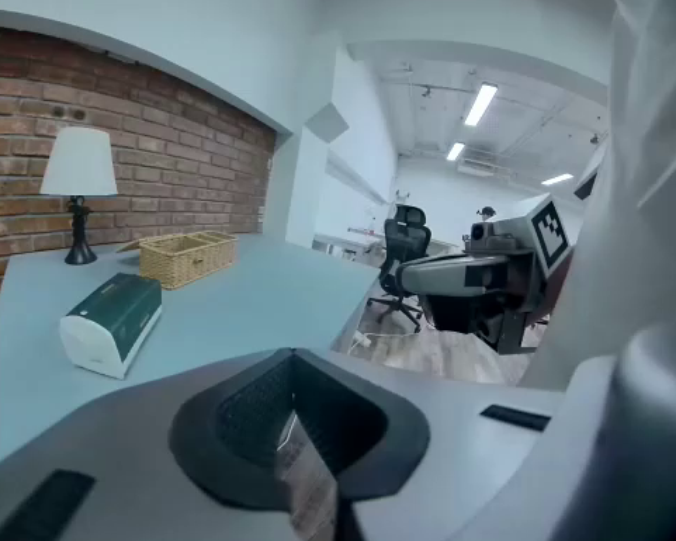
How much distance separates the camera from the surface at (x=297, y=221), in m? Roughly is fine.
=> About 1.36 metres.
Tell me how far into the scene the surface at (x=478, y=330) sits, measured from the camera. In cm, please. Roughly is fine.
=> Close to 24 centimetres.
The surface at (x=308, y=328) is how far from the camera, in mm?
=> 419 millimetres from the camera.
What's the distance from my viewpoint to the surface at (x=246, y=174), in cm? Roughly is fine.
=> I'd estimate 104 centimetres.
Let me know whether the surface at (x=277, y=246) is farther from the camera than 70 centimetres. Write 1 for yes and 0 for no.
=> 1
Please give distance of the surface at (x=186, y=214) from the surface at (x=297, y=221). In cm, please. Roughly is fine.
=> It's about 72 centimetres.
